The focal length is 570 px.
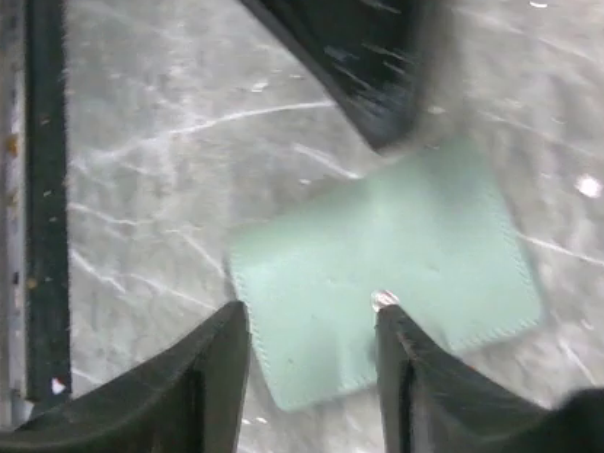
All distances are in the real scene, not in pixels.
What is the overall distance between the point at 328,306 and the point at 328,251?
0.073 ft

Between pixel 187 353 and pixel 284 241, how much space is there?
0.425 feet

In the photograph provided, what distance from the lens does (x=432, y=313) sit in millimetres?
213

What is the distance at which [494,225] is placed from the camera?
219mm

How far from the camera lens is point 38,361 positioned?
27.8cm

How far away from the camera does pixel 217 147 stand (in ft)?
0.819

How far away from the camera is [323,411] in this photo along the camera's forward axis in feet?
0.785

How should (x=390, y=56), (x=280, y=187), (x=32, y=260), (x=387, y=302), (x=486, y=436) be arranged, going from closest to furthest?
(x=486, y=436)
(x=390, y=56)
(x=387, y=302)
(x=280, y=187)
(x=32, y=260)

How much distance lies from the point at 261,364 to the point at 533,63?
166 mm

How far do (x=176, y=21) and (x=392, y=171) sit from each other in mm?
115

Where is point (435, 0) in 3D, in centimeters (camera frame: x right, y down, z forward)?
(3.0, -5.1, 12.8)

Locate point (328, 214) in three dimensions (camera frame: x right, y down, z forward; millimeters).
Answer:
(11, -5, 236)

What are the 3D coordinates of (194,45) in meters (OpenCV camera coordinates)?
(-0.046, -0.078, 0.252)

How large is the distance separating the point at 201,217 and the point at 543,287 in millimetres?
145

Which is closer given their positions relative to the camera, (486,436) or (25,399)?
(486,436)

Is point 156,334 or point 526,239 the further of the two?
point 156,334

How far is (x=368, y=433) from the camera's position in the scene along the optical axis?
0.773ft

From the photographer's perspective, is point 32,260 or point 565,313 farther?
point 32,260

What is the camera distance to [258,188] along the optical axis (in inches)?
9.68

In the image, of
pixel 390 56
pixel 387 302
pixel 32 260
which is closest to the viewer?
pixel 390 56

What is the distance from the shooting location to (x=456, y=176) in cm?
22.7

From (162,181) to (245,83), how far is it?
0.055 meters

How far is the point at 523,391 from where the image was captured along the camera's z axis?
225 millimetres
